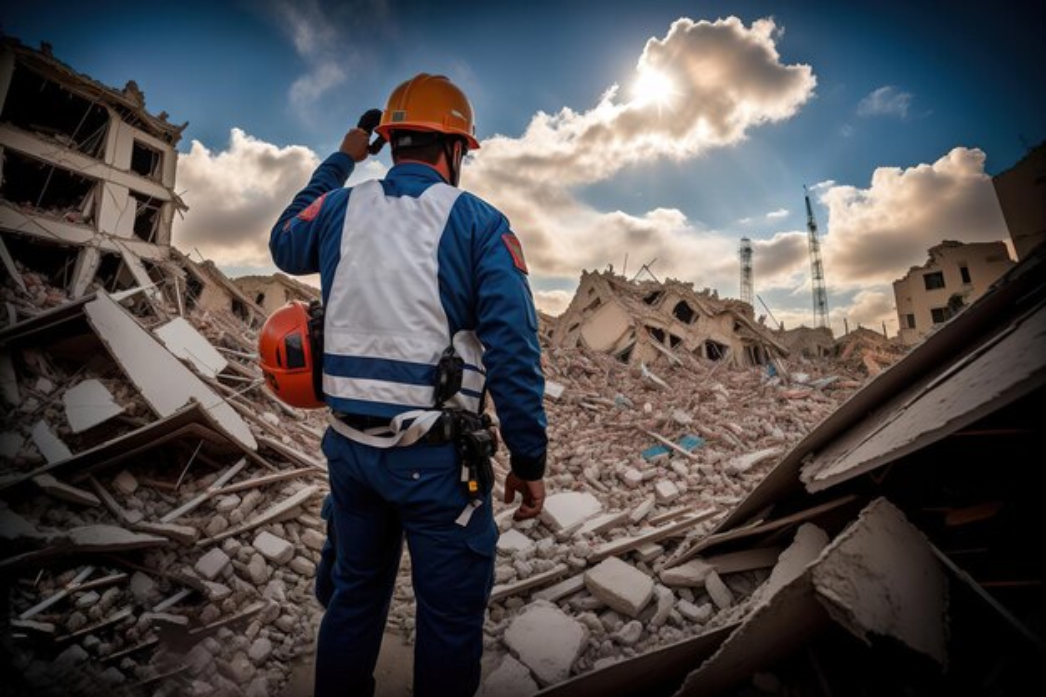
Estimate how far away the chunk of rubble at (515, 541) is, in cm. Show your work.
Edges: (497, 542), (534, 542)
True size ≈ 35.5 cm
Apparent size = 534 - 497 = 37 px
Focal length ≈ 440 px
Distance from the camera = focal length × true size / apparent size = 440 × 35.5 / 37 = 422.2 cm
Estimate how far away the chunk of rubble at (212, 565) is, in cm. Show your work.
Edges: (223, 550), (200, 576)
True size ≈ 27.0 cm
Apparent size = √((223 - 200)² + (576 - 550)²) = 35 px
Distance from the camera = focal length × true size / apparent size = 440 × 27.0 / 35 = 339.4 cm
